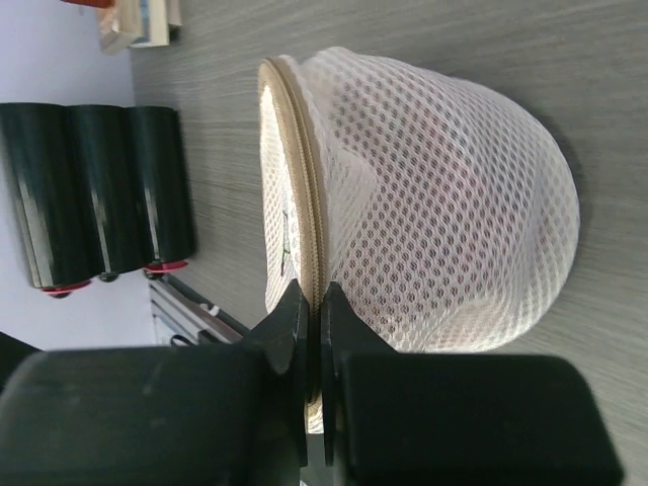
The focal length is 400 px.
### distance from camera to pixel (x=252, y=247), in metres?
around 0.420 metres

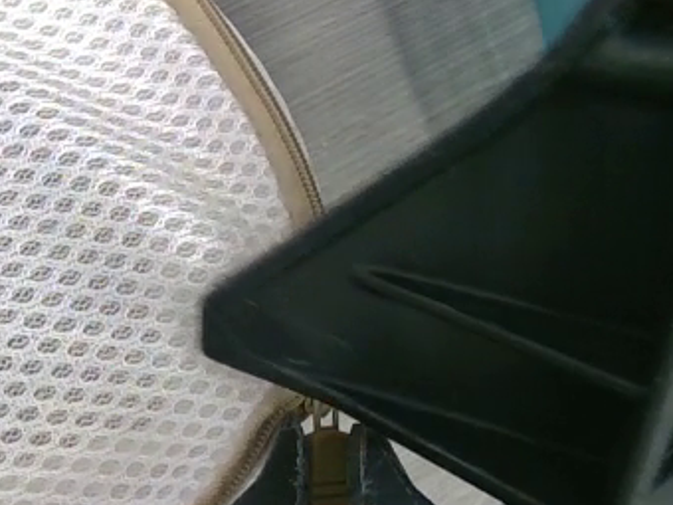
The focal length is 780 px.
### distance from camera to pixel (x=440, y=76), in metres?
around 0.304 metres

